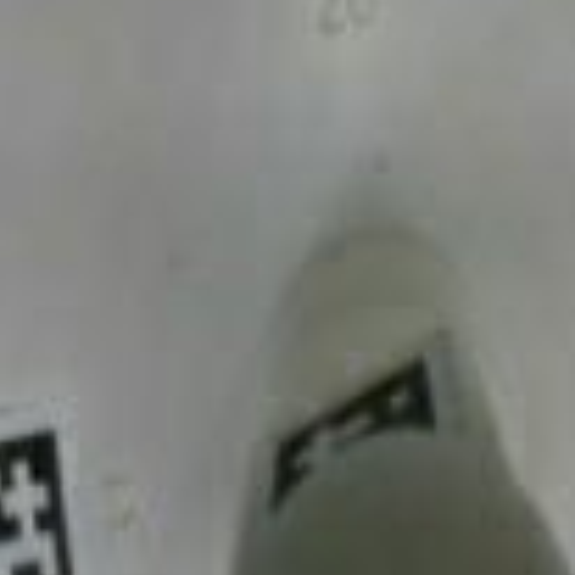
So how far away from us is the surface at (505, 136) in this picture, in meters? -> 0.138 m
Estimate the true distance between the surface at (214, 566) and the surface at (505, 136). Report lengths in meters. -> 0.063 m
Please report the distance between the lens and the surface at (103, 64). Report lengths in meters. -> 0.139 m
